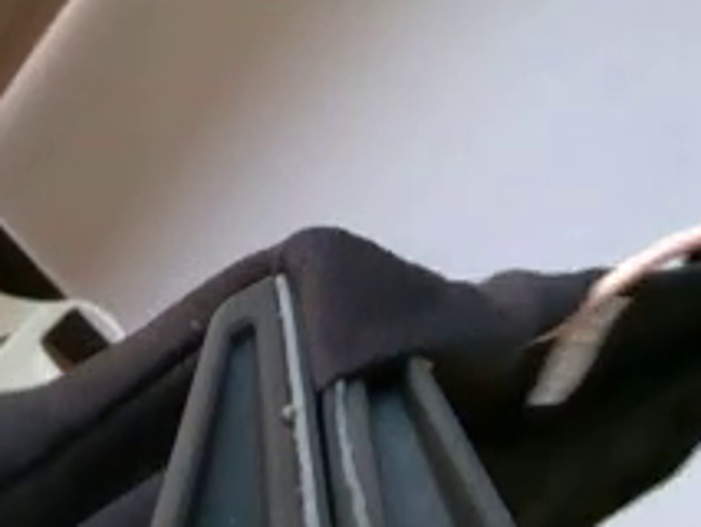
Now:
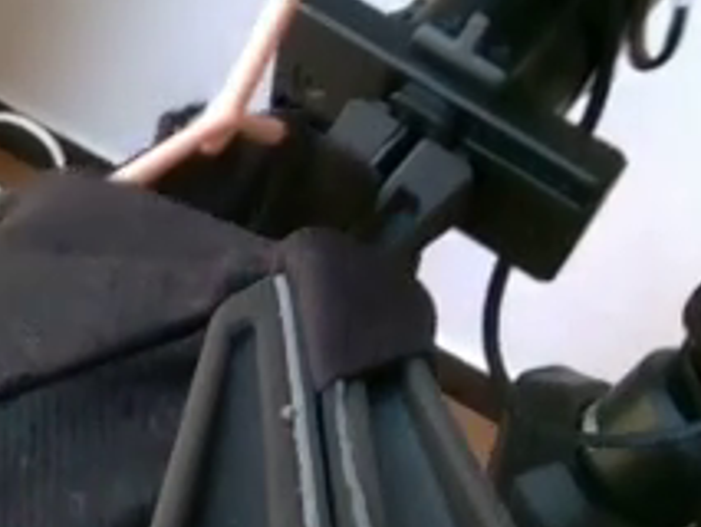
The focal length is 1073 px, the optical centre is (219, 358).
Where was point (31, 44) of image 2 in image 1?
[118, 248]
